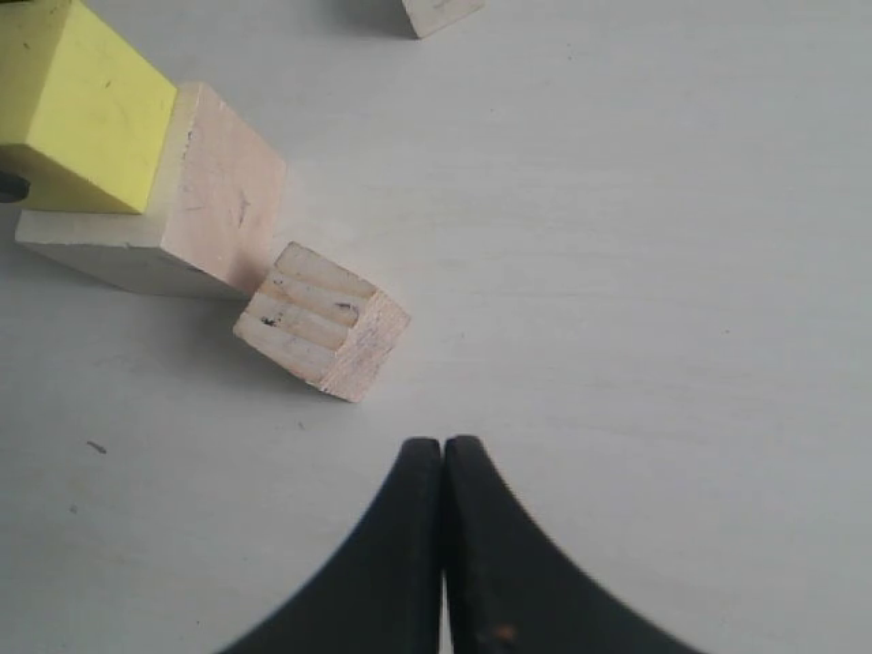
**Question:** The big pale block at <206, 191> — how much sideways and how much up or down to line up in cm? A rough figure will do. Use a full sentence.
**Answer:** Aligning the claw with the big pale block at <206, 191> in the end effector's frame takes 10 centimetres left and 1 centimetre up.

